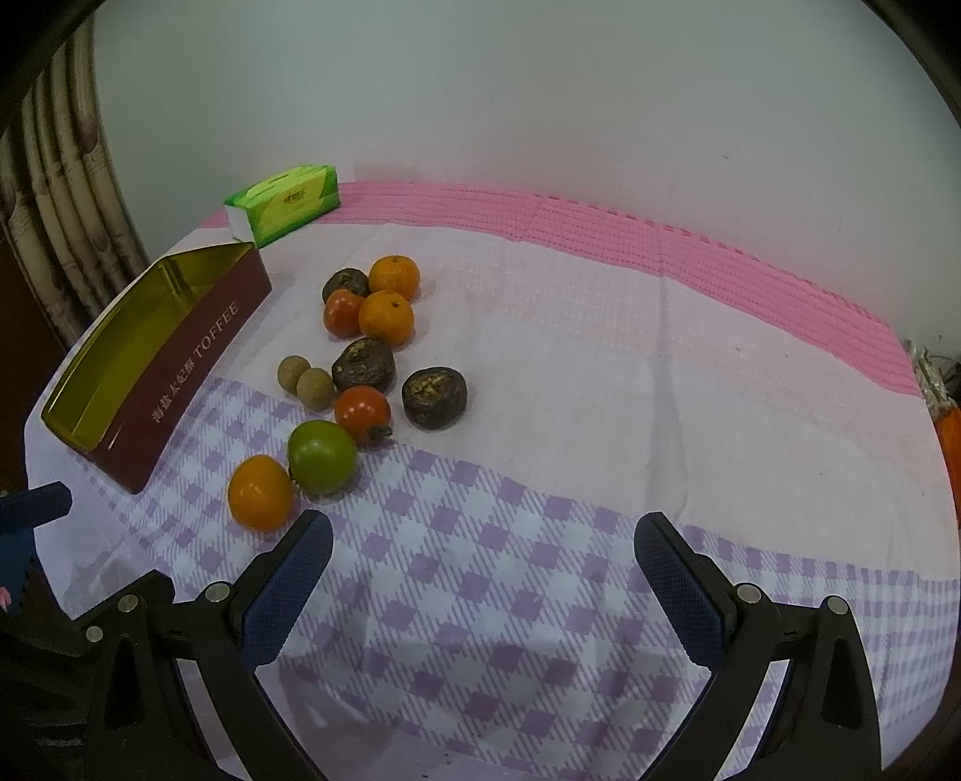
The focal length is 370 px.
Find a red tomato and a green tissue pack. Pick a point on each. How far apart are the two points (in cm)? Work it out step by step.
Red tomato: at (361, 410), depth ≈ 18.5 cm
Green tissue pack: at (285, 202), depth ≈ 34.7 cm
Offset in the image plane ≈ 30.1 cm
Depth offset = 34.7 − 18.5 = 16.2 cm
Total distance = √(offset in the image plane² + depth offset²) = √(30.1² + 16.2²) = 34.2 cm
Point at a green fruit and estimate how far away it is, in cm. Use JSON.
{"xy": [322, 451], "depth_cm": 16.3}
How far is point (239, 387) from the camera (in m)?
0.222
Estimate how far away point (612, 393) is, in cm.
22.4
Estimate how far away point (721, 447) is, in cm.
19.9
